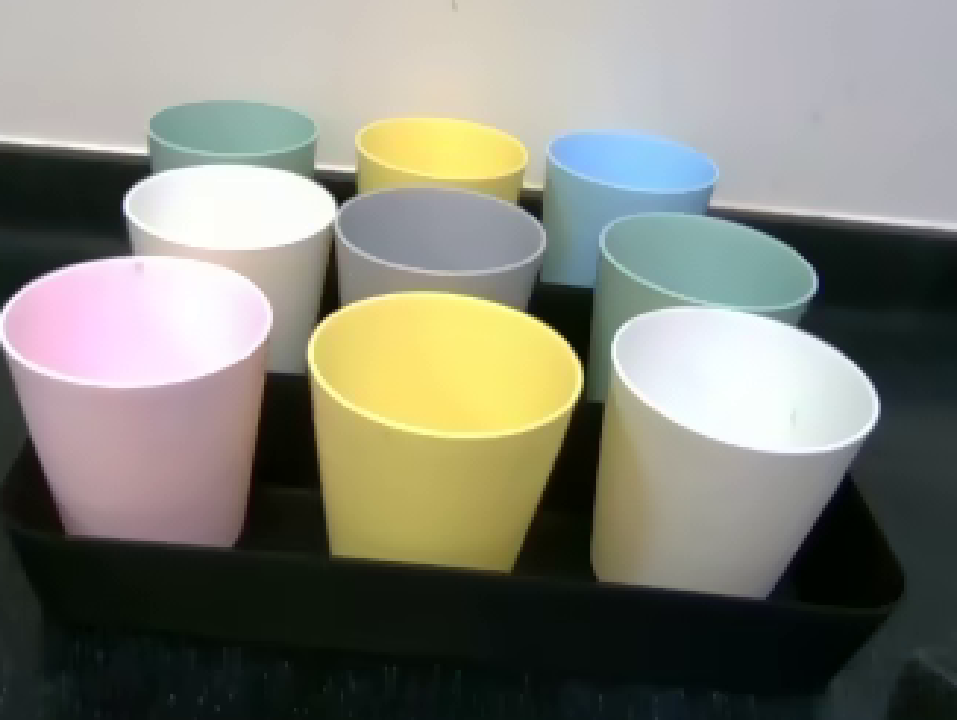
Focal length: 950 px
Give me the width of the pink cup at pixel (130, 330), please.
Approximately 6.5 cm
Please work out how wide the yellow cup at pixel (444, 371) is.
Approximately 6.4 cm
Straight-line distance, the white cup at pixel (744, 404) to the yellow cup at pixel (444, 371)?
Approximately 9.4 cm
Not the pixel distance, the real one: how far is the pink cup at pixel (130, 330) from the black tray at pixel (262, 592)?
Approximately 9.3 cm
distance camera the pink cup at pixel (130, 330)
Approximately 29.7 cm
